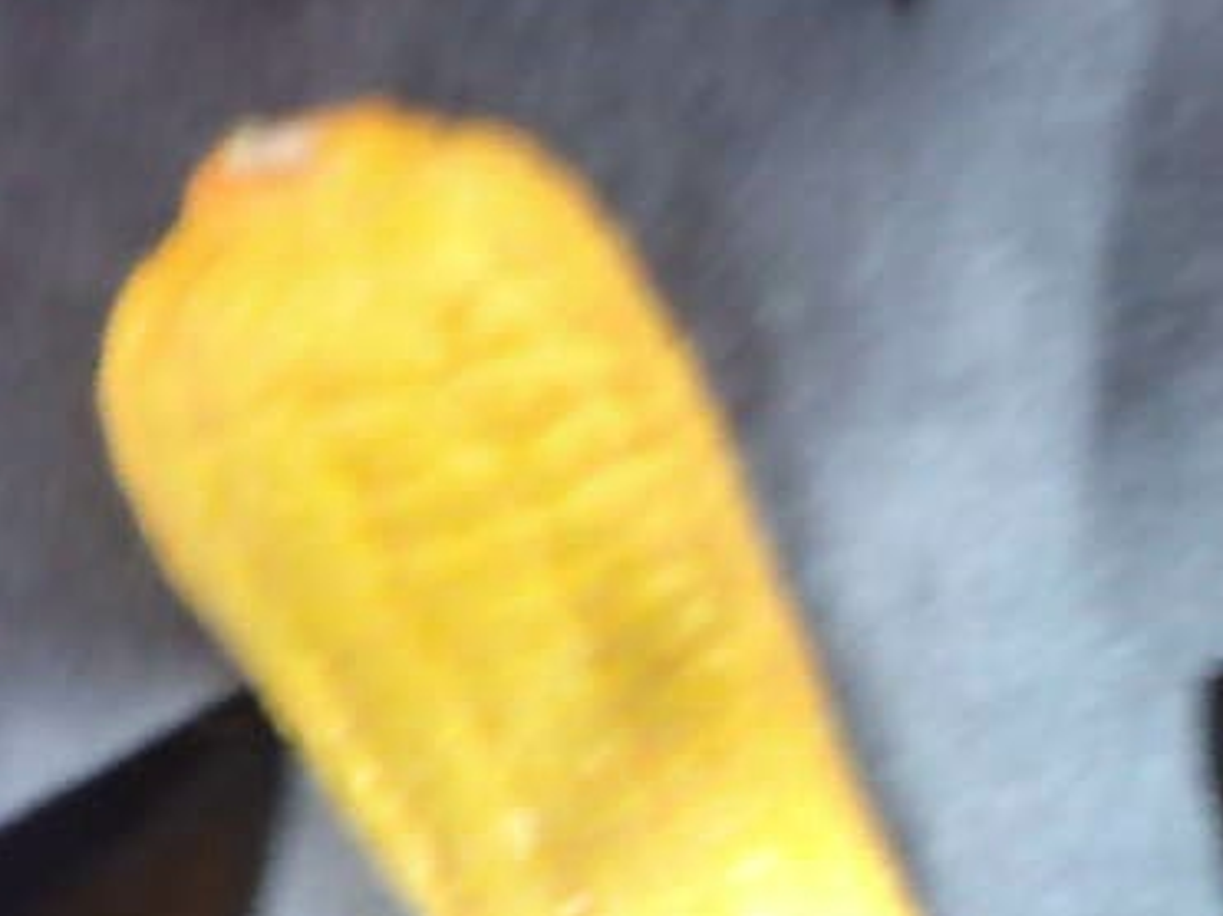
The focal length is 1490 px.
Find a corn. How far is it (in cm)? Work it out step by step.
Position in the image: (525, 680)
Edge pixels: (347, 821), (775, 574)
Apparent size = sqrt((775 - 347)**2 + (821 - 574)**2) = 494 px
Real size ~ 3.8 cm
Depth = focal length * real size / apparent size = 1490 * 3.8 / 494 = 11.5 cm
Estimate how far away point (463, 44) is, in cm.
14.2
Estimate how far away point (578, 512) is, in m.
0.109
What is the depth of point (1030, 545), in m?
0.167
